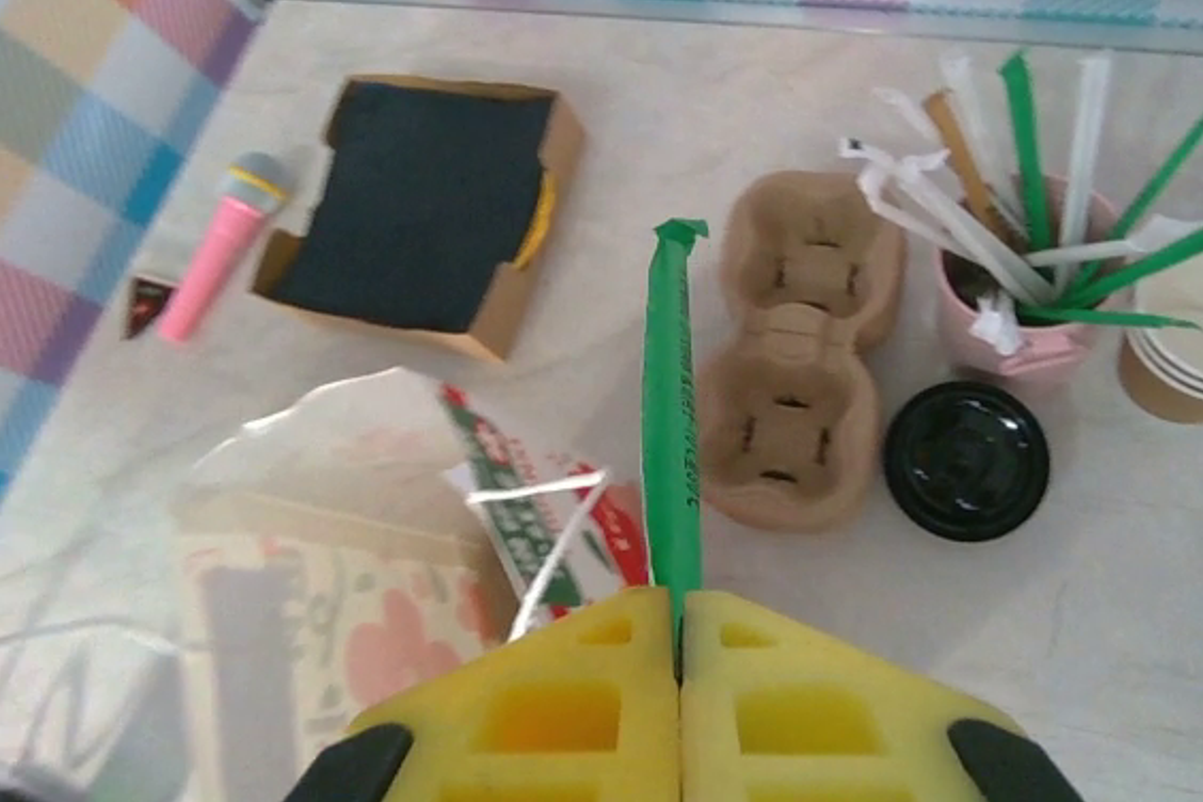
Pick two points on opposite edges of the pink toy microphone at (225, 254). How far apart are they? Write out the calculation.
Real size ≈ 17.7 cm
Endpoints: (186, 340), (271, 156)
Size in the image = √((271 - 186)² + (340 - 156)²) = 203 px
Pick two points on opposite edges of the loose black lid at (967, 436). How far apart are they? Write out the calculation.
Real size ≈ 9.0 cm
Endpoints: (967, 380), (967, 540)
Size in the image = 540 - 380 = 160 px
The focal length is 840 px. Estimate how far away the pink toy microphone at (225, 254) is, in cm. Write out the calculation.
Depth = focal length · real size / size in the image = 840 · 17.7 / 203 = 73.2 cm
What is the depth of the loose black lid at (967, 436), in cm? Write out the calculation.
Depth = focal length · real size / size in the image = 840 · 9.0 / 160 = 47.2 cm
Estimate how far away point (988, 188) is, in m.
0.43
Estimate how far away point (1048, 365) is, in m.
0.45
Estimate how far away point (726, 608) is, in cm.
8.4
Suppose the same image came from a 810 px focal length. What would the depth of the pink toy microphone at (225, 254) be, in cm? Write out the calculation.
Depth = focal length · real size / size in the image = 810 · 17.7 / 203 = 70.6 cm
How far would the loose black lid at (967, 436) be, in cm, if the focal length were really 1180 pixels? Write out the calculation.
Depth = focal length · real size / size in the image = 1180 · 9.0 / 160 = 66.4 cm
